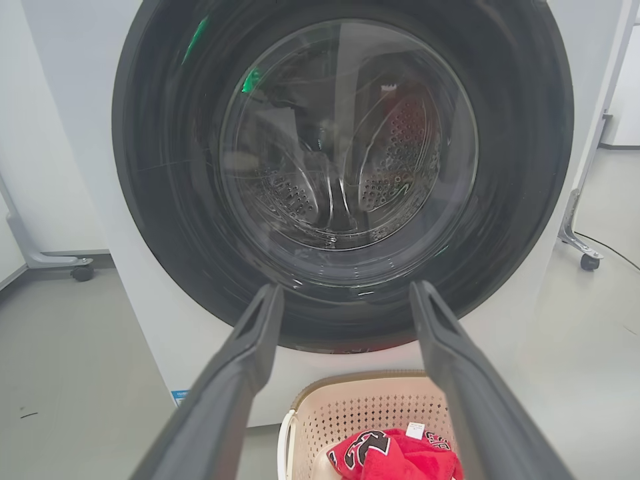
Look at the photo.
Can you see the clothes? Reply YES or NO. -> YES
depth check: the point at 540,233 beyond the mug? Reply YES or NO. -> no mug in this image
300 mm — is the basket closer than that to the camera? Reply YES or NO. -> NO
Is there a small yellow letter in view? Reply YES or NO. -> NO
